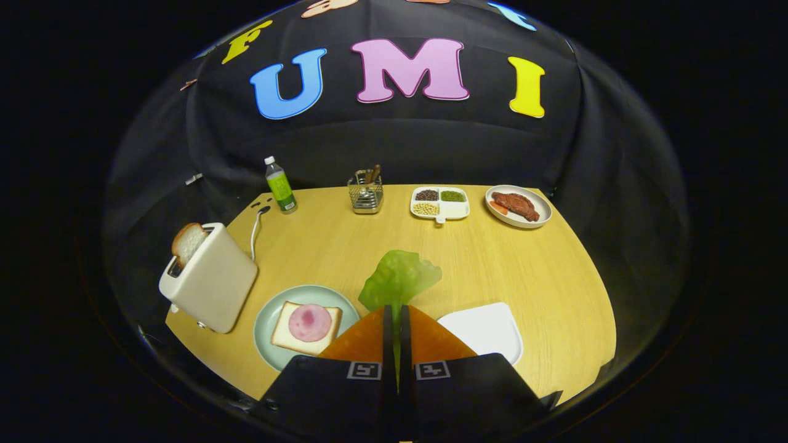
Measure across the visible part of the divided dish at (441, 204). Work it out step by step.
Real size ≈ 16.3 cm
Edges: (410, 205), (469, 205)
Apparent size = 469 - 410 = 59 px
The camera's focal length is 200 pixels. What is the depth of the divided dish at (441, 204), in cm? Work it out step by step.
Depth = focal length · real size / apparent size = 200 · 16.3 / 59 = 55.3 cm
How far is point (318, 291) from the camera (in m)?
0.324
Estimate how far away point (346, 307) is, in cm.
30.1
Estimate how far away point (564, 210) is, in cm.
74.6
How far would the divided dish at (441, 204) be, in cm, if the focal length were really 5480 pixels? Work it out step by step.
Depth = focal length · real size / apparent size = 5480 · 16.3 / 59 = 1514.0 cm
